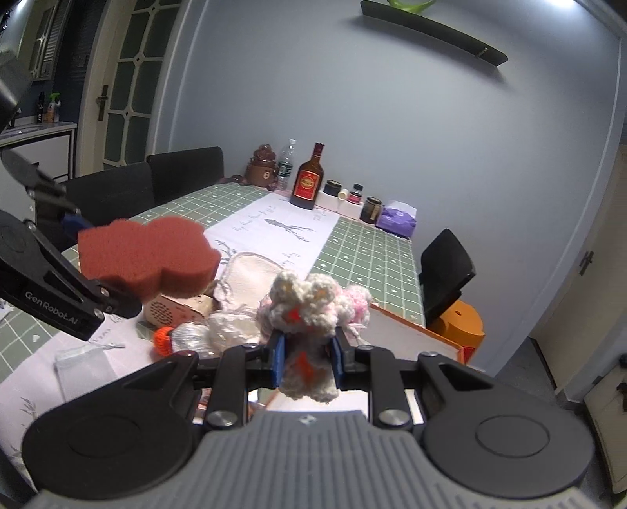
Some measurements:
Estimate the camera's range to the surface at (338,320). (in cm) ~12.7 centimeters
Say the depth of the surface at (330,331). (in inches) ~4.7 inches
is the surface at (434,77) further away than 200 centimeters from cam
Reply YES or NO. NO
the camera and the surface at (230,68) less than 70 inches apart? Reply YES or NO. YES
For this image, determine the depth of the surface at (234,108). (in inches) ~45.3 inches
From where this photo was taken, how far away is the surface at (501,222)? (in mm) ~1068 millimeters
